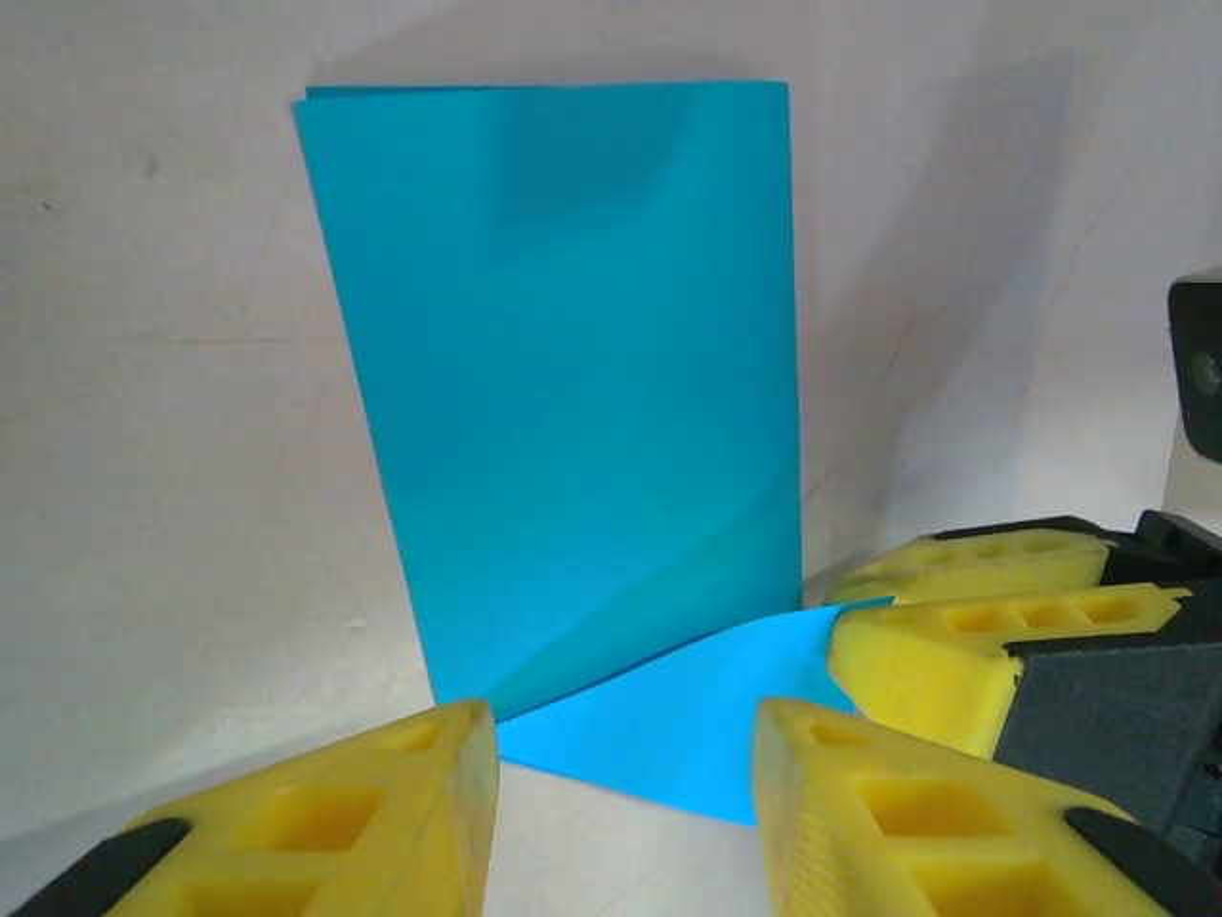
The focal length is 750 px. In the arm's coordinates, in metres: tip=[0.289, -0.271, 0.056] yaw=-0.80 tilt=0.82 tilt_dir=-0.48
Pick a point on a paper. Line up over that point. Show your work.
Paper: pixel (562, 262)
Going straight down, the gripper lands at: (445, 639)
Offset right in the picture ~ 0.025 m
Offset up in the picture ~ 0.059 m
Picture right, in the arm's axes = (cos(yaw), sin(yaw)) = (cos(-0.80), sin(-0.80)) = (0.697, -0.717)
Picture up, in the arm's axes = (-sin(yaw), cos(yaw)) = (0.717, 0.697)
Move = offset right * picture right + offset up * picture up = 0.025 * (0.697, -0.717) + 0.059 * (0.717, 0.697) = (0.060, 0.023) m
Goal = tip + move = (0.289, -0.271) + (0.060, 0.023) = (0.349, -0.248) m
Distance to move = sqrt(0.060**2 + 0.023**2) = 0.064 m
Lined up already (within 0.02 m)? 0.064 >= 0.02, so no
